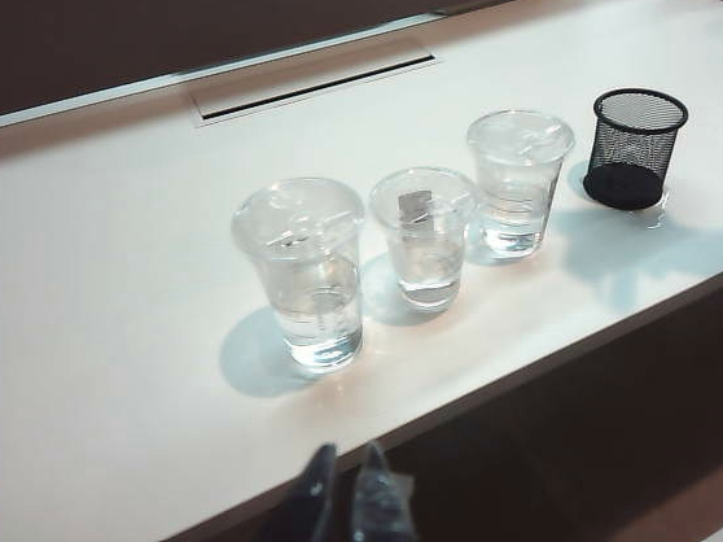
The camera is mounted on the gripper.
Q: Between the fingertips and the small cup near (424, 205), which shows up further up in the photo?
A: The small cup near (424, 205)
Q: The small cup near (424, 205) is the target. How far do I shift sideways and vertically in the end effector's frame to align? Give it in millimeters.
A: Right 20mm, down 140mm
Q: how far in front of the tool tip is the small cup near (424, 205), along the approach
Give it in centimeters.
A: 37.8cm
